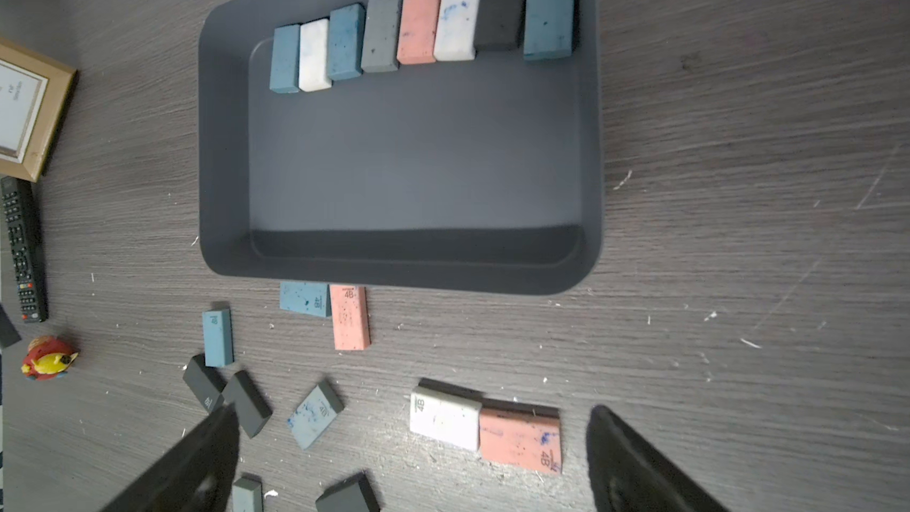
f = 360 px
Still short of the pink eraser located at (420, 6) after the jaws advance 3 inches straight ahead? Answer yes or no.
Yes
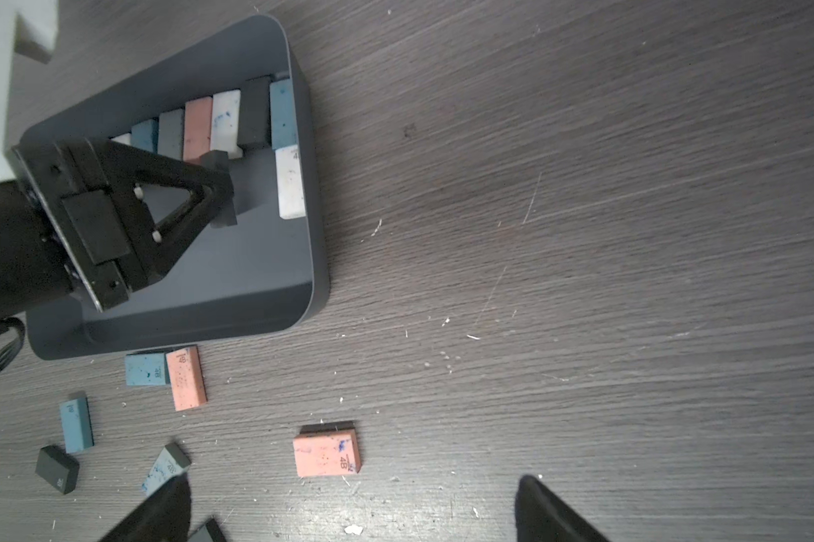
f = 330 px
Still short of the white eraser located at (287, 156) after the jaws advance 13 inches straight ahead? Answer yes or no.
No
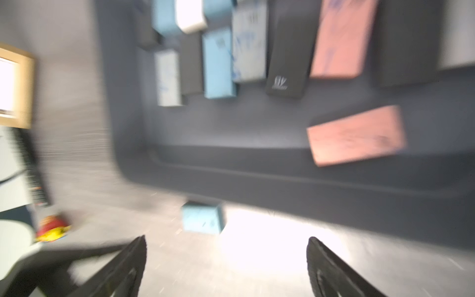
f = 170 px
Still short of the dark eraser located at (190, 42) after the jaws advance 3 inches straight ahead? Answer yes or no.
Yes
